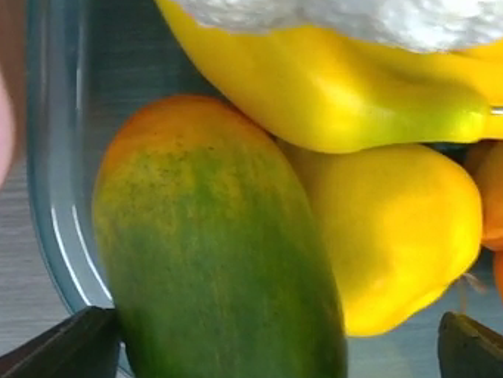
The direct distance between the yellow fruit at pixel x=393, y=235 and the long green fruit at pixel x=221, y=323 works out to 72 mm.
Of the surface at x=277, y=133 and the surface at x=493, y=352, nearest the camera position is the surface at x=493, y=352.
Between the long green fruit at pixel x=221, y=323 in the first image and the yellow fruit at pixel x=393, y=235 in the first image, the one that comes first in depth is the long green fruit.
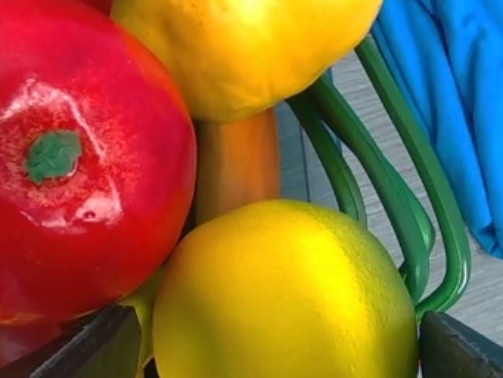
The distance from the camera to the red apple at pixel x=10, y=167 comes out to 114 mm.
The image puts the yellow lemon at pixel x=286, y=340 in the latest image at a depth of 121 mm.
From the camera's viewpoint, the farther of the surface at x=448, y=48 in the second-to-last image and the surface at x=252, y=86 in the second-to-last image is the surface at x=252, y=86 in the second-to-last image.
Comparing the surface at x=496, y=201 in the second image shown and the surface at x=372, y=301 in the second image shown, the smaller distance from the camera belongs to the surface at x=372, y=301 in the second image shown.
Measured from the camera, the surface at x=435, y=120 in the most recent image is 288 mm away.
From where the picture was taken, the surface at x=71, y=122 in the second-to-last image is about 159 mm away.
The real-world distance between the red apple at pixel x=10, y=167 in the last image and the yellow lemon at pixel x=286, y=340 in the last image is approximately 64 mm.
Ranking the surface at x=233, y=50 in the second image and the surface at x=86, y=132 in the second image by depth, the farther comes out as the surface at x=233, y=50 in the second image.
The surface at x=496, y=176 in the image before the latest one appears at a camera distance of 192 mm.
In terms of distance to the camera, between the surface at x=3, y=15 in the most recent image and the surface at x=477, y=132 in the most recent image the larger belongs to the surface at x=477, y=132 in the most recent image.
